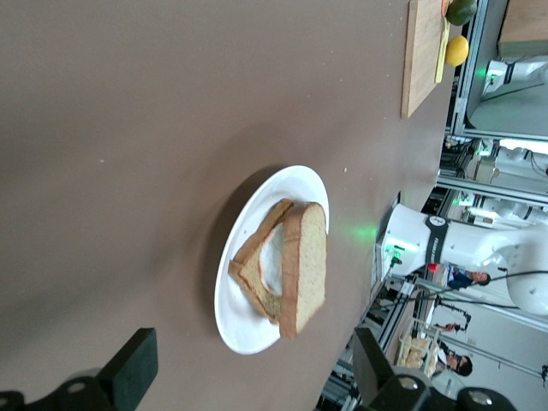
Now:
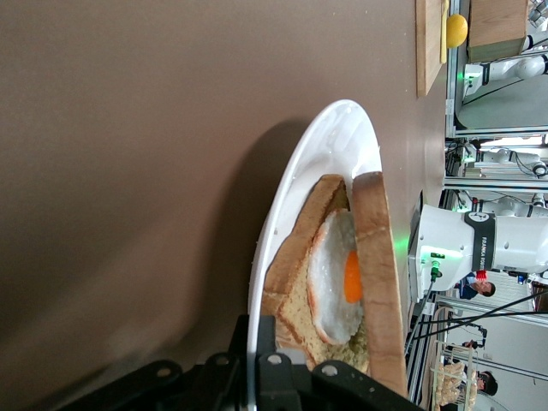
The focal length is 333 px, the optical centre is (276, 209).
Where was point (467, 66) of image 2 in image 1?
[491, 63]
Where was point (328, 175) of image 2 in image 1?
[285, 199]
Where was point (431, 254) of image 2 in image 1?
[395, 246]
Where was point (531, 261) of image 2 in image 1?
[468, 261]
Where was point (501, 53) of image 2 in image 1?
[532, 51]
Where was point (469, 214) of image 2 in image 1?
[430, 218]
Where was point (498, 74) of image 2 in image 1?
[521, 75]
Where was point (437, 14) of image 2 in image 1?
[431, 46]
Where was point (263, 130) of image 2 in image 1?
[248, 182]
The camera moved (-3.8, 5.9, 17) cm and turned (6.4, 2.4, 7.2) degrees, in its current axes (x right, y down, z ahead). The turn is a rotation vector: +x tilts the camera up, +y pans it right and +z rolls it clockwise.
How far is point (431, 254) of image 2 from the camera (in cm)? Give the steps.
In image 1: (395, 246)
Lens distortion: small
Without the rotation = (395, 246) rotated by (-6.4, -2.4, -7.2) degrees = (387, 269)
Parallax in x = 387 - 431 = -44 px
Pixels from centre = 387 - 276 = 111 px
Depth = (focal length × move right - pixels from centre × move ahead) / parallax = (333 × (-3.8) - 111 × 17) / (-44) = (-1265.4 - 1887) / (-44) = -3152.4 / (-44) = 71.6 cm
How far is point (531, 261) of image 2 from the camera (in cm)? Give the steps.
In image 1: (468, 261)
Lens distortion: small
Without the rotation = (468, 261) rotated by (-6.4, -2.4, -7.2) degrees = (461, 274)
Parallax in x = 461 - 531 = -70 px
Pixels from centre = 461 - 276 = 185 px
Depth = (focal length × move right - pixels from centre × move ahead) / parallax = (333 × (-3.8) - 185 × 17) / (-70) = (-1265.4 - 3145) / (-70) = -4410.4 / (-70) = 63.0 cm
